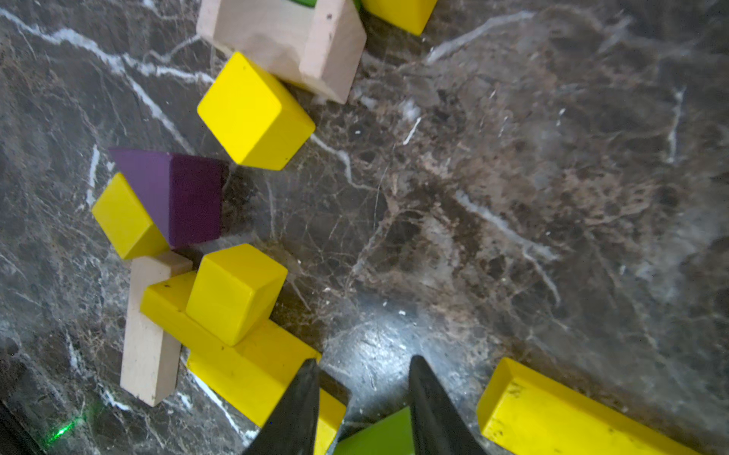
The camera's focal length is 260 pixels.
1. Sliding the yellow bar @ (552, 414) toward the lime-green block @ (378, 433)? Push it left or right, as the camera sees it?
Left
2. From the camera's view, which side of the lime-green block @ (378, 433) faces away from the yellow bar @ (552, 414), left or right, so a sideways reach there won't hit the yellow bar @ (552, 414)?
Left
